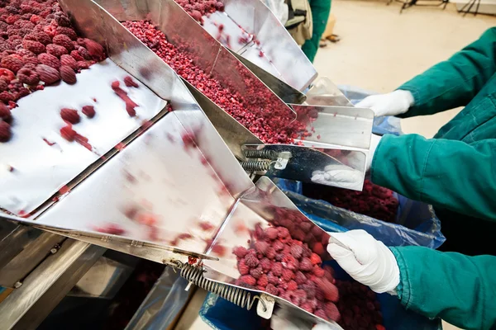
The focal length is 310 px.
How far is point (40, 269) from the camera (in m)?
0.394
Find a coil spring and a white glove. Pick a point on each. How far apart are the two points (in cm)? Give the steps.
Coil spring: at (220, 288), depth ≈ 44.1 cm
White glove: at (365, 260), depth ≈ 47.6 cm
Gap across the image ≈ 21.9 cm
Depth gap = 47.6 − 44.1 = 3.5 cm
Straight-line distance = √(gap across the image² + depth gap²) = √(21.9² + 3.5²) = 22.2 cm
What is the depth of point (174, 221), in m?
0.475
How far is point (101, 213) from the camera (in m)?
0.408
